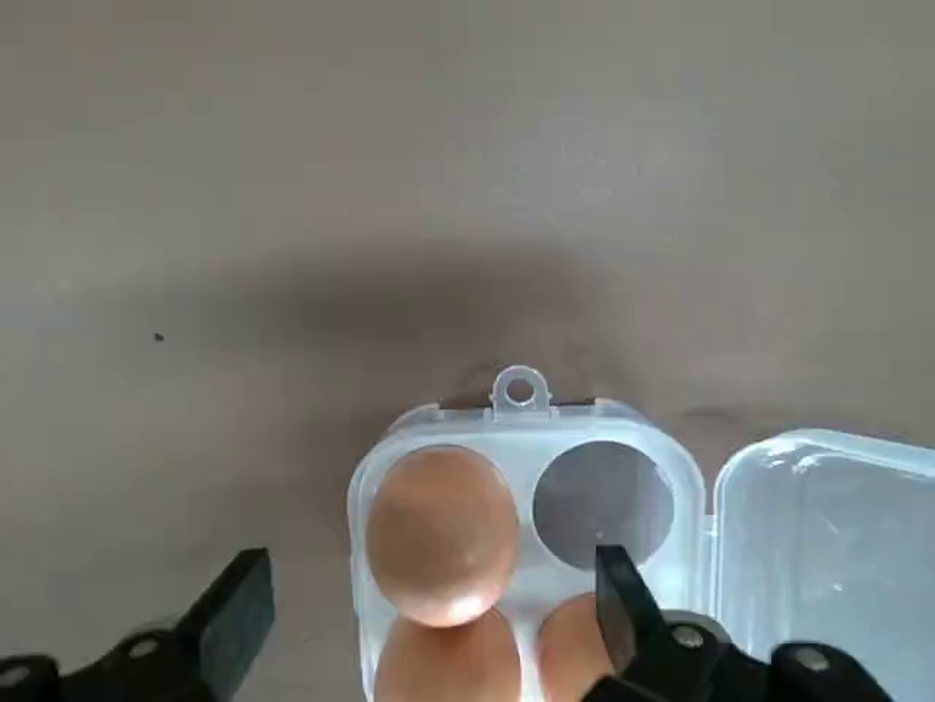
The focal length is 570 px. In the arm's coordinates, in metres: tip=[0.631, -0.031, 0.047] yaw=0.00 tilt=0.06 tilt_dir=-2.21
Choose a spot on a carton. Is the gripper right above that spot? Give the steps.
Carton: pixel (550, 575)
Where the gripper would land: (438, 551)
Error right in the picture ~ 0.032 m
Error up in the picture ~ -0.013 m
Picture right, in the arm's axes = (cos(yaw), sin(yaw)) = (cos(0.00), sin(0.00)) = (1.000, 0.000)
Picture up, in the arm's axes = (-sin(yaw), cos(yaw)) = (0.000, 1.000)
Move = error right * picture right + error up * picture up = 0.032 * (1.000, 0.000) + (-0.013) * (0.000, 1.000) = (0.032, -0.013) m
Goal = tip + move = (0.631, -0.031) + (0.032, -0.013) = (0.663, -0.044) m
Length of the move = sqrt(0.032**2 + (-0.013)**2) = 0.035 m
Lined up (within 0.02 m)? 0.035 >= 0.02, so no
